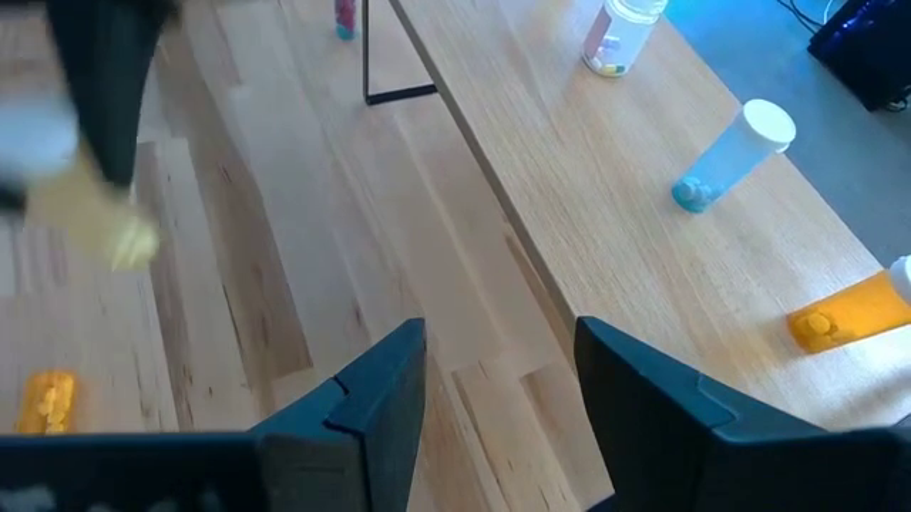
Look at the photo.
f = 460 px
Question: If you pull the orange bottle at pixel <869, 307> toward the centre of the photo, on which side of it are you, right or left?
Answer: left

Question: Suppose the pale bluish bottle at pixel <760, 134> gets nudged to the right in the picture; would it end up more centred?
Answer: no

